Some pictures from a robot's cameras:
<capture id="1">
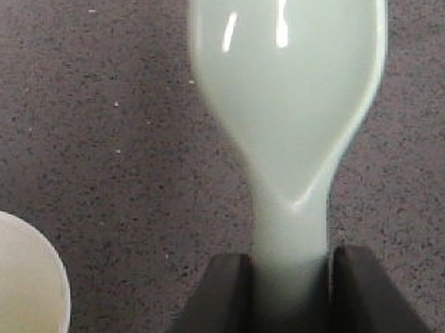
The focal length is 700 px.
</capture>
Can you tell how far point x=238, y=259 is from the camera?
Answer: 0.112 metres.
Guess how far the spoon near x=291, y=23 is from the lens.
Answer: 0.123 metres.
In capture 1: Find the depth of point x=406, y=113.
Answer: 0.456 metres.
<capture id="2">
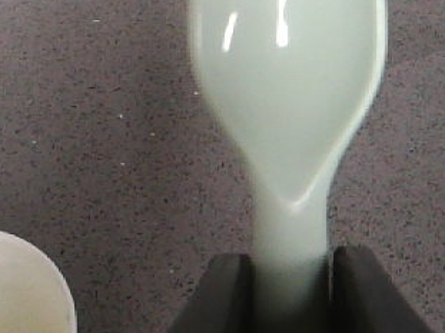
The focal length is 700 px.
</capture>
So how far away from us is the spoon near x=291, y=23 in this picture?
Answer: 0.122 metres.
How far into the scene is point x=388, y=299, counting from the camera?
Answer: 0.097 metres.
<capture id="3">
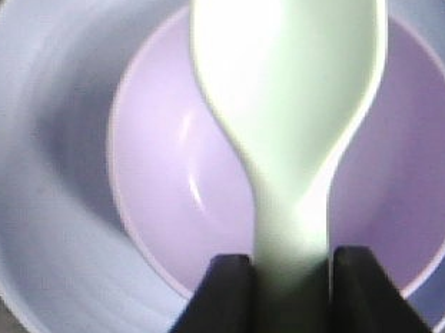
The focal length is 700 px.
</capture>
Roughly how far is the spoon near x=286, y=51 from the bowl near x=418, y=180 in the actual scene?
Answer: 0.156 metres.
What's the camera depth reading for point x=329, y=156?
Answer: 0.118 metres.
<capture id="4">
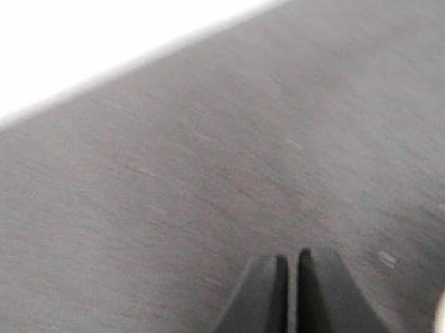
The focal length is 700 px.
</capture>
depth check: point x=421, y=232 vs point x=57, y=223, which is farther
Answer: Point x=57, y=223.
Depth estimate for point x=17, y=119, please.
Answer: 0.597 metres.
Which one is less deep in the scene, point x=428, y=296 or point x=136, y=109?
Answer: Point x=428, y=296.
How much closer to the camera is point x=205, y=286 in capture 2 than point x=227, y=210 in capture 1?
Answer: 0.311 metres.
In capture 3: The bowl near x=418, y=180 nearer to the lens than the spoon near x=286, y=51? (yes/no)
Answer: No.
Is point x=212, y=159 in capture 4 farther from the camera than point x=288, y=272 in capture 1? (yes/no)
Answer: Yes.
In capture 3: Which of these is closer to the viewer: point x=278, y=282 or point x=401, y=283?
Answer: Point x=278, y=282.
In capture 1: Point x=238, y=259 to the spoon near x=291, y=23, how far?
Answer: 0.043 metres.
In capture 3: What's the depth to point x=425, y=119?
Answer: 0.274 metres.
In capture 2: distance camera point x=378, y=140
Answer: 0.443 metres.
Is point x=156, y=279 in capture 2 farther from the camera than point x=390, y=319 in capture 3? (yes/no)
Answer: Yes.
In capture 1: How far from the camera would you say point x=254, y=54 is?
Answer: 0.123 metres.
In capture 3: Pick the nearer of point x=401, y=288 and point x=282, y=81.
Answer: Point x=282, y=81.
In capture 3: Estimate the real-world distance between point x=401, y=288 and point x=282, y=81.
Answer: 0.143 metres.
